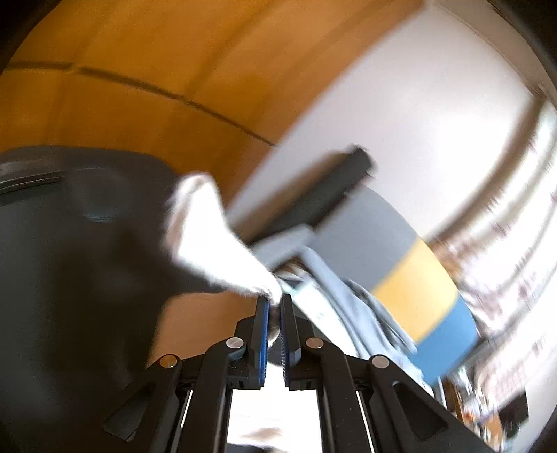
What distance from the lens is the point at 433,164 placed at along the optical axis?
2.952 ft

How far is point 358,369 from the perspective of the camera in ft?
0.20

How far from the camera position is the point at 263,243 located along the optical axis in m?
0.58

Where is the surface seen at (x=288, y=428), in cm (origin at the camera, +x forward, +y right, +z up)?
(20.4, 2.0, -24.3)

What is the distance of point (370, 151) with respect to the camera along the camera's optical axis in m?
1.04

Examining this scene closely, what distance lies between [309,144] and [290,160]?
15.1 centimetres

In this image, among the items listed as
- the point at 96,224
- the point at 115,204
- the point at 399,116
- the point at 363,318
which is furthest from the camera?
the point at 399,116

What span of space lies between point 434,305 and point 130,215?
3.790 ft

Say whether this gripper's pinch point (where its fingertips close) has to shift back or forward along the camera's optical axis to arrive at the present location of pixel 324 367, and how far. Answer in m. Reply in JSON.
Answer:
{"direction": "back", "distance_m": 0.070}

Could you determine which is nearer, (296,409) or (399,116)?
(296,409)

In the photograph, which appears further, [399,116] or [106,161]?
[399,116]

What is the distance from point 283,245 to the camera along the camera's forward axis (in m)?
0.65

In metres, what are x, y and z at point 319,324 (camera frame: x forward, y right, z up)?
(0.602, 0.135, -0.245)

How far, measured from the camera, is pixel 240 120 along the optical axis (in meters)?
0.83

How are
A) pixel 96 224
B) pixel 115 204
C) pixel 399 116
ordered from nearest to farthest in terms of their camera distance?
pixel 96 224 < pixel 115 204 < pixel 399 116

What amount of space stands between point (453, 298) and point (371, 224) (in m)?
0.59

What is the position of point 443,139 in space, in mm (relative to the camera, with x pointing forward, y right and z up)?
(839, 980, 597)

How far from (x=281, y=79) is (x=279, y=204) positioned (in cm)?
74.1

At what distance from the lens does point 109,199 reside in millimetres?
276

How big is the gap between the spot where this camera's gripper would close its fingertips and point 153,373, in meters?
0.09

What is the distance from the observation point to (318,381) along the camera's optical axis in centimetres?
6.1

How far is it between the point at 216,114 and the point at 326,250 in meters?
0.73

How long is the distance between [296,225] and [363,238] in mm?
315

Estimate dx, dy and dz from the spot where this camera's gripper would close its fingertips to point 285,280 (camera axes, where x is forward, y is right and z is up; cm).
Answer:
(53.4, 3.6, -8.1)

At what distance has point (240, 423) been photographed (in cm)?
17.8

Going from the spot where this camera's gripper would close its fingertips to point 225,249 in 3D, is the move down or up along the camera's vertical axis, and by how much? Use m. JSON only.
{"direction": "up", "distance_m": 0.030}

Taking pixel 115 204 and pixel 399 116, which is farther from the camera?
pixel 399 116
